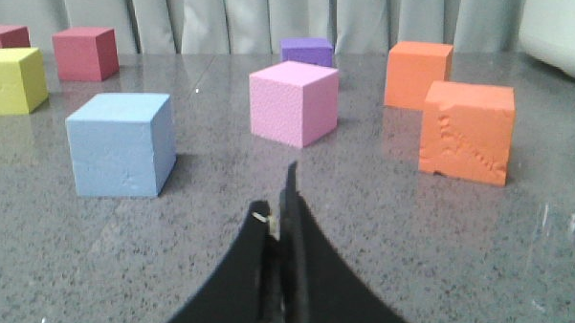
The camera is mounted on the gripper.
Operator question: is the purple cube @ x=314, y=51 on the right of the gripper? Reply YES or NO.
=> YES
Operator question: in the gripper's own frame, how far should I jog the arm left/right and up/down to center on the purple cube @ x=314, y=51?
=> right 45 millimeters; down 60 millimeters
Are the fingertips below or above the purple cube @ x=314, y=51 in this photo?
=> below
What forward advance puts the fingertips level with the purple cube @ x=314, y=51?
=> about 435 millimeters
